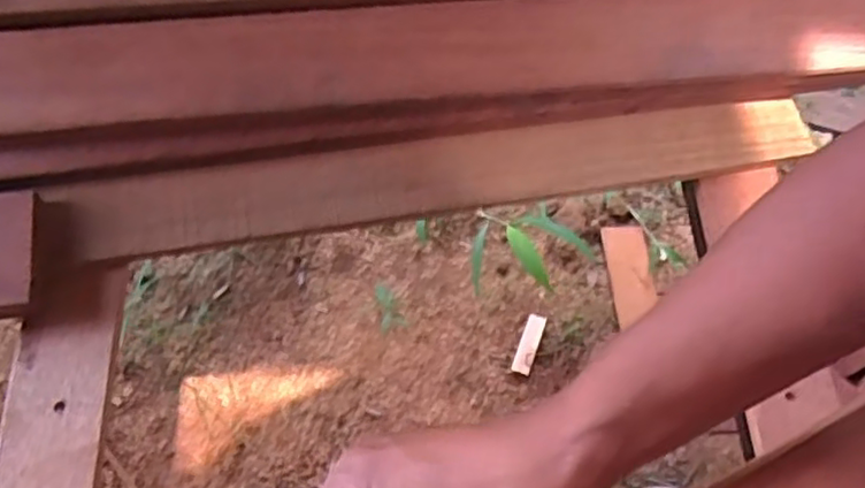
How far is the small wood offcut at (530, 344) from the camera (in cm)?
129.2
